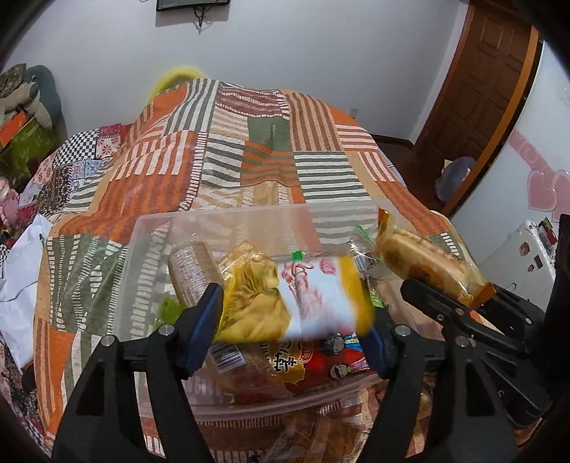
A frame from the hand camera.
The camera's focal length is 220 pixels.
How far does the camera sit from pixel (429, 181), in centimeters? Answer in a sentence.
The z-distance from the camera to pixel (429, 181) is 161.8 cm.

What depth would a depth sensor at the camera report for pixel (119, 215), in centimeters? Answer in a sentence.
The picture puts pixel (119, 215) at a depth of 26.2 cm.

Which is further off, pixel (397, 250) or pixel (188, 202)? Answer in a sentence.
Of the pair pixel (397, 250) and pixel (188, 202), the one farther out is pixel (188, 202).

